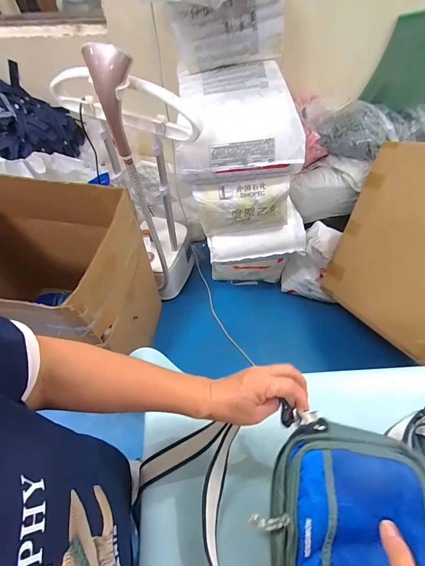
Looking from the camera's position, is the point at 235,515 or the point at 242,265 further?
the point at 242,265

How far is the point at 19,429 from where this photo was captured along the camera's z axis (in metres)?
0.227

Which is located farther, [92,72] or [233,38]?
[233,38]

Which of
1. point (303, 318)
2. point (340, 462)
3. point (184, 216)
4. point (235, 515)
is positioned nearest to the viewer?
point (340, 462)

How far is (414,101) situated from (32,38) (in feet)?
4.766

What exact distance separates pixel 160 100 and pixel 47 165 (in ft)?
1.915

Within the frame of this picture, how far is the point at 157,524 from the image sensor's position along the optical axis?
1.350ft

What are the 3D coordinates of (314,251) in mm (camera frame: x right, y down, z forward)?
(415, -128, 1245)

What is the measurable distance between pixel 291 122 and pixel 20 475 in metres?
0.998

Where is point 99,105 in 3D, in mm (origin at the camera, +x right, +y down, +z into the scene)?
(-297, -468, 806)

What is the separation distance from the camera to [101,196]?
33.14 inches

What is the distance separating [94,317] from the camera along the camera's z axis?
746mm

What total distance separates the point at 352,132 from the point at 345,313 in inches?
27.20

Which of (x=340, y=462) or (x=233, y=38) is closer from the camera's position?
(x=340, y=462)

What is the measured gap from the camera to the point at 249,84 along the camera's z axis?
910 mm

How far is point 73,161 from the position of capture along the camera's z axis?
110.0 centimetres

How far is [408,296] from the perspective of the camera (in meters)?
1.094

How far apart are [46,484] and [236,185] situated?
931 millimetres

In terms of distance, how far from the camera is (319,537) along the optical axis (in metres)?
0.341

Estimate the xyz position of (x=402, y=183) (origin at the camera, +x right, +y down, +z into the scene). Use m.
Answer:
(0.632, -0.332, 1.019)

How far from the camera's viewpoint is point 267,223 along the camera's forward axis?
112.7 centimetres

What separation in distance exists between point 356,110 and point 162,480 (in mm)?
1288

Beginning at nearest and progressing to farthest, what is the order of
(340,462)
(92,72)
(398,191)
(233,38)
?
(340,462) → (92,72) → (233,38) → (398,191)
